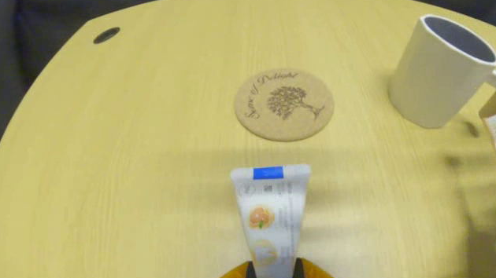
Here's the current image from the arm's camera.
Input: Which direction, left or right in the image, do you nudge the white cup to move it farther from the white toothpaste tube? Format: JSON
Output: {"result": "right"}
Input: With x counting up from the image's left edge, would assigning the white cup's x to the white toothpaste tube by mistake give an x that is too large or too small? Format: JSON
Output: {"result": "too large"}
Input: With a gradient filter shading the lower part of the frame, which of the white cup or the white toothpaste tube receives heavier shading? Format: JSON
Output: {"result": "the white toothpaste tube"}
